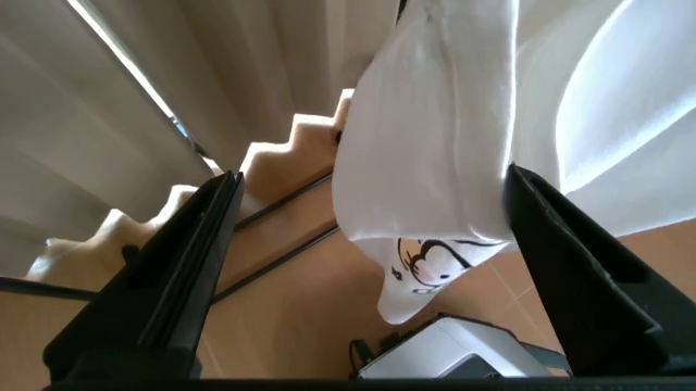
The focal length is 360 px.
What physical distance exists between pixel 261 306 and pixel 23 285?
0.536 meters

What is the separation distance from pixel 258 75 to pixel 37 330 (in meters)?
0.946

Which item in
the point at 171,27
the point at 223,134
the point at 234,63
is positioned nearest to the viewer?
the point at 171,27

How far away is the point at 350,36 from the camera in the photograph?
0.972 meters

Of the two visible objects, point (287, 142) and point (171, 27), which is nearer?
point (171, 27)

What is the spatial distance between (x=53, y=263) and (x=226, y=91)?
0.760 meters

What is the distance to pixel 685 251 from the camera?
108.3 centimetres

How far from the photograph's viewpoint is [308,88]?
41.37 inches

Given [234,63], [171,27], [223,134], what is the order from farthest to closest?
[223,134] > [234,63] > [171,27]

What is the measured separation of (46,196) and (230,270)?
0.485 m

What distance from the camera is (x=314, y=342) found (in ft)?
3.224

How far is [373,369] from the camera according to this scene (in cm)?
73.5

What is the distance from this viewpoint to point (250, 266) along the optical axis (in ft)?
3.509

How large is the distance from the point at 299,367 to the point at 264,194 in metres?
0.527

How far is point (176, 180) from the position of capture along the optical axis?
1.093 m

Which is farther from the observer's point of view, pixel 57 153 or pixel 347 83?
pixel 347 83

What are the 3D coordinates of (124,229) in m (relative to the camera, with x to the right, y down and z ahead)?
(-0.681, 0.110, 1.105)

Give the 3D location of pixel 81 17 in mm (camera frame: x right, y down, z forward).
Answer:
(-416, -280, 564)

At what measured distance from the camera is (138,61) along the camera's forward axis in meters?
0.676

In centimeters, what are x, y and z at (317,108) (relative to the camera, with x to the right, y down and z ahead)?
(-8.5, -27.8, 114.6)

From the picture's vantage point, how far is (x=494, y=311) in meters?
1.006

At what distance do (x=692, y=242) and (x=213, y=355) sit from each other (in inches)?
57.84

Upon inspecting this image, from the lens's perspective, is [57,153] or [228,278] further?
[228,278]
